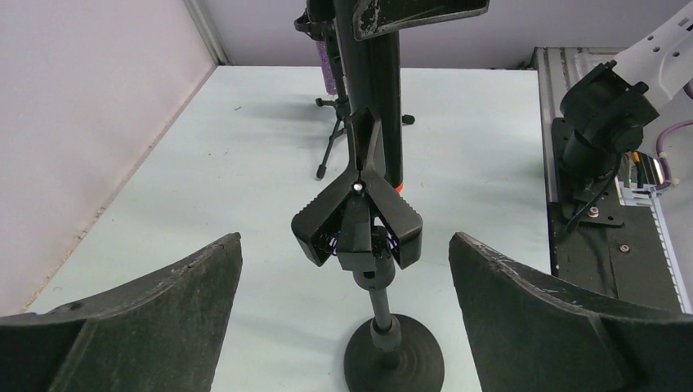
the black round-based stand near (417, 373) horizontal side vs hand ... right
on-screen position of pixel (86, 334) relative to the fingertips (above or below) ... below
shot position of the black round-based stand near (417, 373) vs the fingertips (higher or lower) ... lower
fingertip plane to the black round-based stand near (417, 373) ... 1.5 cm
